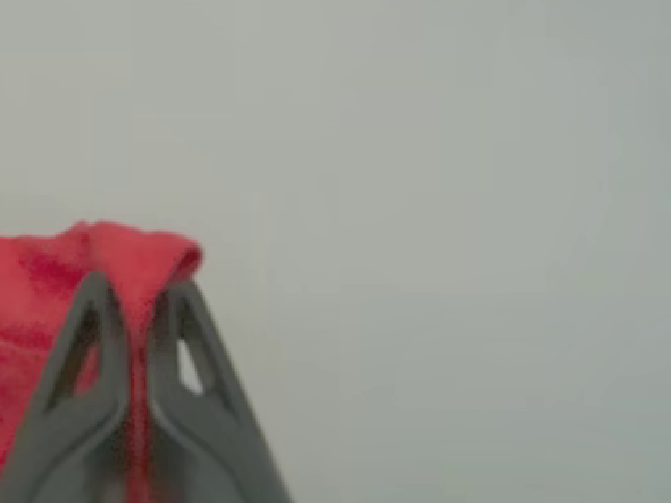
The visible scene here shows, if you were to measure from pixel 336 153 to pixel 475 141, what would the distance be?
0.184 ft

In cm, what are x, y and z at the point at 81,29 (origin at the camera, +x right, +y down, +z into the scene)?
(-10.8, -9.7, 32.6)

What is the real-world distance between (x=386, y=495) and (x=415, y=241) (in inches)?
5.26

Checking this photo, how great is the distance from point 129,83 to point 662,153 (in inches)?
8.68

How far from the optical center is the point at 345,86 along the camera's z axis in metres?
0.341

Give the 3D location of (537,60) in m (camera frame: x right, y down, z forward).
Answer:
(0.078, -0.077, 0.343)

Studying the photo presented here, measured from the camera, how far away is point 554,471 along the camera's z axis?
15.94 inches

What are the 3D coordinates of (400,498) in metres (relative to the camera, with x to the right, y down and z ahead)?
(0.030, 0.122, 0.409)

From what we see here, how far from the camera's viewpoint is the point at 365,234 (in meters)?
0.362

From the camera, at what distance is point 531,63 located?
343 mm

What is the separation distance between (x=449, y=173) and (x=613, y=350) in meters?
0.109

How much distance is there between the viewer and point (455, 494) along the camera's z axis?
408 mm

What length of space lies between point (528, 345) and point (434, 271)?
0.055 metres

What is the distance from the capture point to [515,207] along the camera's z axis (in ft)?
1.185

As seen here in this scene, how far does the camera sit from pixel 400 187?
1.168 feet

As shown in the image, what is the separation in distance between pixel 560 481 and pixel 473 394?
0.062m

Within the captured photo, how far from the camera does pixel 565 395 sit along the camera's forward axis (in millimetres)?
391

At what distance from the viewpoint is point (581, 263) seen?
14.58 inches
